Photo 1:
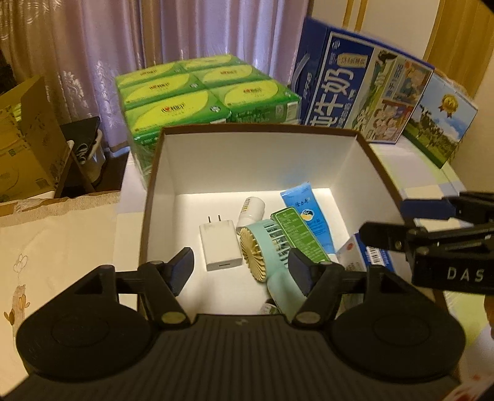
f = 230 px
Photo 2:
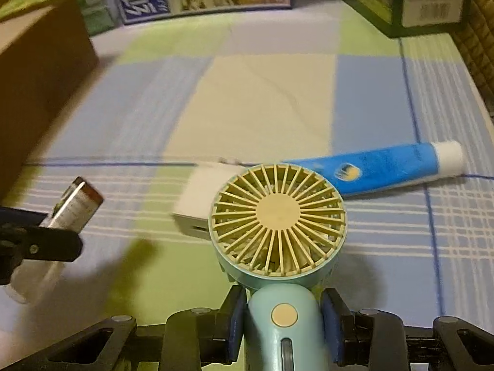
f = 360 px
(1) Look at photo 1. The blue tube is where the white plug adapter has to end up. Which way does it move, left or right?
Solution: Right
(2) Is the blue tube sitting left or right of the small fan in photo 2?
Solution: Right
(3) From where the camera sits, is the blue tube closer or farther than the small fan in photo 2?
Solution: Farther
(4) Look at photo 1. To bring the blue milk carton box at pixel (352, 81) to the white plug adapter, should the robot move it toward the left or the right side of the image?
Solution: Left
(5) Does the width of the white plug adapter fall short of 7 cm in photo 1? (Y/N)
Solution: Y
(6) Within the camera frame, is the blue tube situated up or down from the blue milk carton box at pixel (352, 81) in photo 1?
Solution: Down
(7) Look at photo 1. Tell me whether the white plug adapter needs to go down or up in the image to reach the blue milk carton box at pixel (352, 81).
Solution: Up
